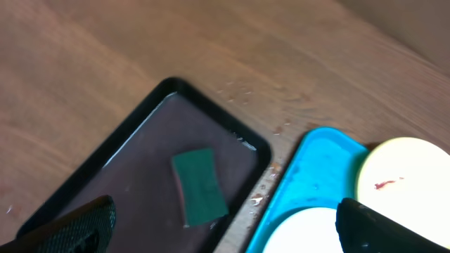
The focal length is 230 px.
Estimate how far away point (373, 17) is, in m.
0.468
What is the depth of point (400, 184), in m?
0.356
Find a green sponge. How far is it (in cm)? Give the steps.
Location: (204, 204)
Edges: (192, 151), (207, 222)
Span in the image = √((207 − 192)² + (222 − 151)²) = 73 px
Real span ≈ 9.0 cm
Distance = focal length × real span / span in the image = 230 × 9.0 / 73 = 28.4 cm
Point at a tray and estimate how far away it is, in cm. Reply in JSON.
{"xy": [177, 123], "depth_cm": 34.0}
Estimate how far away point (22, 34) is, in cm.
34.4
